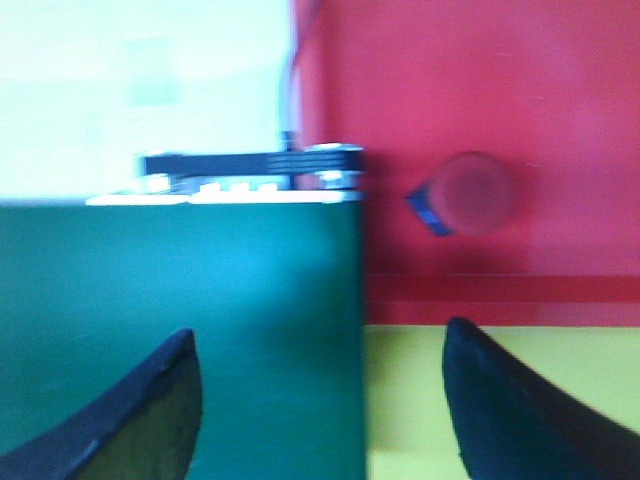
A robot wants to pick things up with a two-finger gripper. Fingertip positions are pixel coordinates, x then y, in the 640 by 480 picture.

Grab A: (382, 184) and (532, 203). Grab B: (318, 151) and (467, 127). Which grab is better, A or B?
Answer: A

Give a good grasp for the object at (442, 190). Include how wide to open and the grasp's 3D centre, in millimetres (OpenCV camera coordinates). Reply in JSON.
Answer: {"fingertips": [[452, 134], [459, 252]], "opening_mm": 59, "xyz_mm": [69, -17, 245]}

